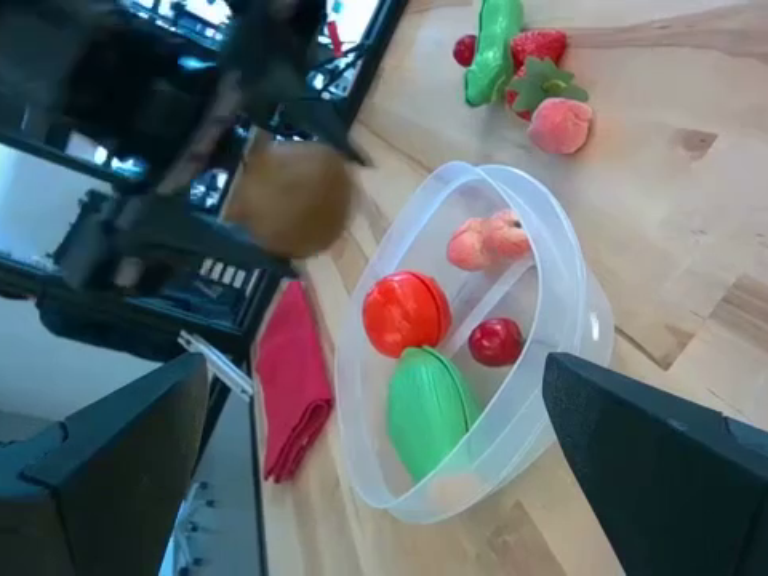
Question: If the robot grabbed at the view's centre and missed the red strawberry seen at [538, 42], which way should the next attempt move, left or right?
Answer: right

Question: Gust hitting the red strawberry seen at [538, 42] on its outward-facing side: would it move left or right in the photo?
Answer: left

